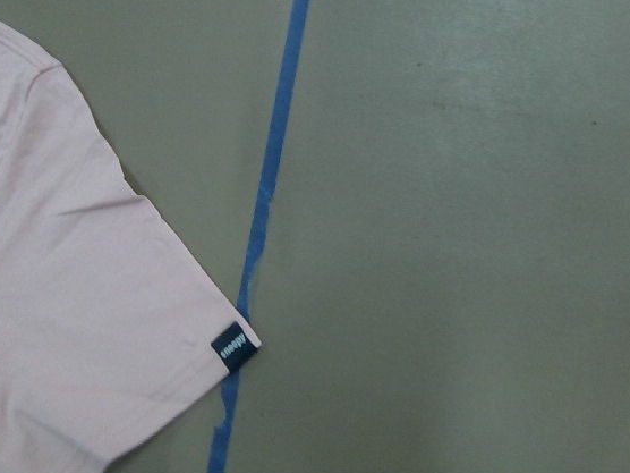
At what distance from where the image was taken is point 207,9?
0.326m

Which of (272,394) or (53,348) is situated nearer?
(272,394)

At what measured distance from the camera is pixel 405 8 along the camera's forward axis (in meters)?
0.305

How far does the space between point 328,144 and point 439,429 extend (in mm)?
170

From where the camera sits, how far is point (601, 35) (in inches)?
11.24

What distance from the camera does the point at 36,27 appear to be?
34.5 centimetres

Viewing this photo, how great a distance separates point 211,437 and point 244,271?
9.5 centimetres

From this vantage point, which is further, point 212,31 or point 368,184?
point 212,31

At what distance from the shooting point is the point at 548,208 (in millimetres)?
282

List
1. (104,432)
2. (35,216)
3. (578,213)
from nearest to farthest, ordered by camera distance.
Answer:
(578,213), (104,432), (35,216)

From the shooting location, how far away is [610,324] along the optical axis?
0.893 feet

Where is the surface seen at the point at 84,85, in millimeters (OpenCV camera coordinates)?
(-146, -96, 335)

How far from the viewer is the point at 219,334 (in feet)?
0.997

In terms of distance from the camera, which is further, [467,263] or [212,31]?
[212,31]

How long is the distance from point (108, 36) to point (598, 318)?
1.101 ft

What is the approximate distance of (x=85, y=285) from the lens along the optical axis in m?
0.322

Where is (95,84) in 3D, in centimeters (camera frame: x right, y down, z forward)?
(-13.9, -9.6, 33.4)

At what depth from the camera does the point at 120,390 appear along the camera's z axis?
0.311 meters

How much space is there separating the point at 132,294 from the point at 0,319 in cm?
8.6

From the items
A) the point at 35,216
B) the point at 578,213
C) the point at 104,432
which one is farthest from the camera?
the point at 35,216

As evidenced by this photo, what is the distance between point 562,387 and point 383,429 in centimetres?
9.7

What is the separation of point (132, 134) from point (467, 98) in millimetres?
203

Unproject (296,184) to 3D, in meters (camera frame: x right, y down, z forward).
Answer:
(-0.011, -0.031, 0.306)
